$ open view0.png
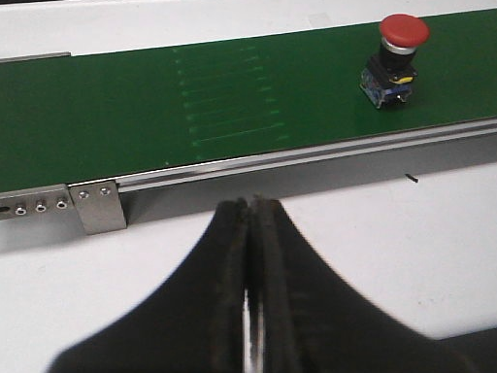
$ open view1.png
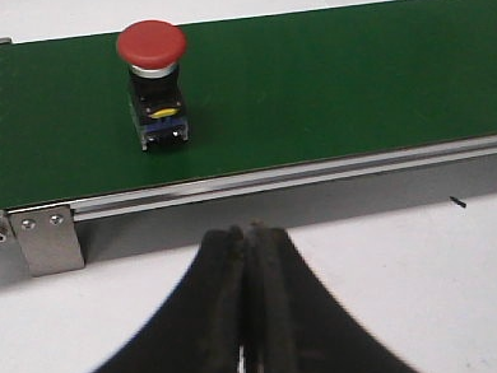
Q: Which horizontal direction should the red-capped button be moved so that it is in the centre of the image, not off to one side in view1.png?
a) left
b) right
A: b) right
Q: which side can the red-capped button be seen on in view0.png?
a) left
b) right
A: b) right
